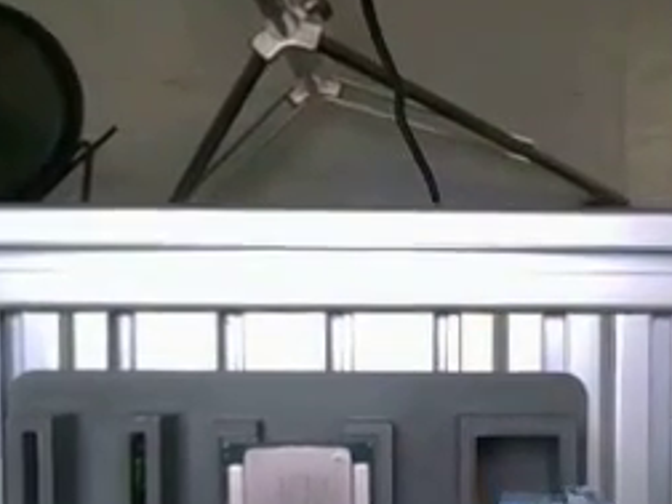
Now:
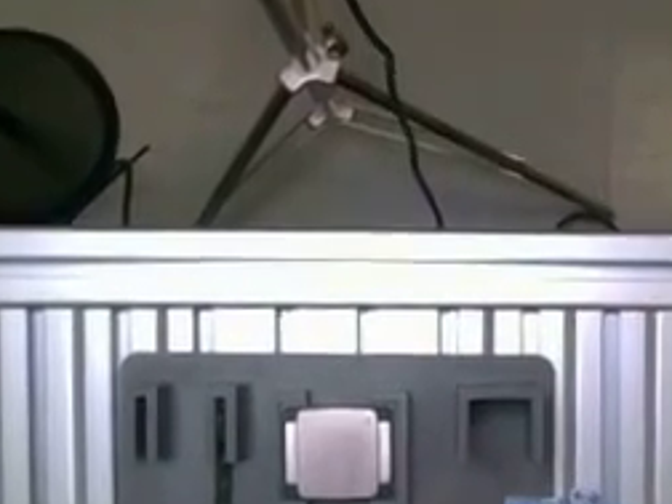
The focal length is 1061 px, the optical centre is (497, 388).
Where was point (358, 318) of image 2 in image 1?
[328, 325]
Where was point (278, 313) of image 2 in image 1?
[222, 318]
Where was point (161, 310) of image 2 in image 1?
[65, 314]
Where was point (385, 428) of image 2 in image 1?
[362, 472]
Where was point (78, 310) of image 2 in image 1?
out of view
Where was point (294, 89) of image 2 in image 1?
[269, 57]
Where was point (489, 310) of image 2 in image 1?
[500, 314]
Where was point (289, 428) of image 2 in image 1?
[234, 471]
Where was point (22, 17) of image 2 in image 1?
out of view
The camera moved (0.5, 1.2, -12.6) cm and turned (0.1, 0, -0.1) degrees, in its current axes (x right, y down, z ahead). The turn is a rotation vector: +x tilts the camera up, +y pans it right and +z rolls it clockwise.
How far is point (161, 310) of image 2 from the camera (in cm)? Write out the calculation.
In image 1: (65, 314)
Lens distortion: small
Without the rotation = (65, 314) rotated by (-0.1, 0, 0.1) degrees = (65, 315)
Shift in x = 65 - 161 = -96 px
Pixels from centre = 65 - 497 = -432 px
Depth = (focal length * move right - pixels from centre * move ahead) / shift = (1061 * 0.5 - (-432) * (-12.6)) / (-96) = (530.5 - 5443.2) / (-96) = -4912.7 / (-96) = 51.2 cm
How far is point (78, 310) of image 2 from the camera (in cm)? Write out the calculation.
In image 1: out of view, so can't triangulate
Estimated depth ≈ 50.3 cm
